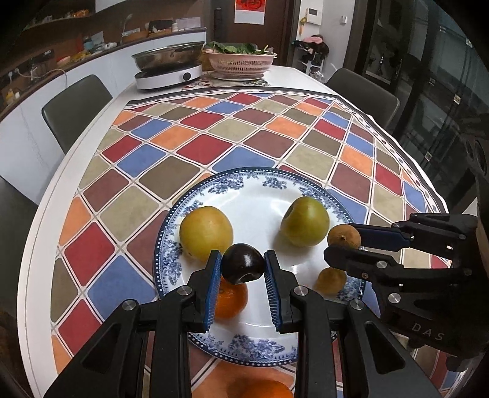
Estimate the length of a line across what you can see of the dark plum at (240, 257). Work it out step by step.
Real span ≈ 2.5 cm
Endpoints: (238, 243), (245, 282)
Span in the image = √((245 − 238)² + (282 − 243)²) = 40 px
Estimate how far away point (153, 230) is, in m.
0.19
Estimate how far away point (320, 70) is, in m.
1.49
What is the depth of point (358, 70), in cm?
116.8
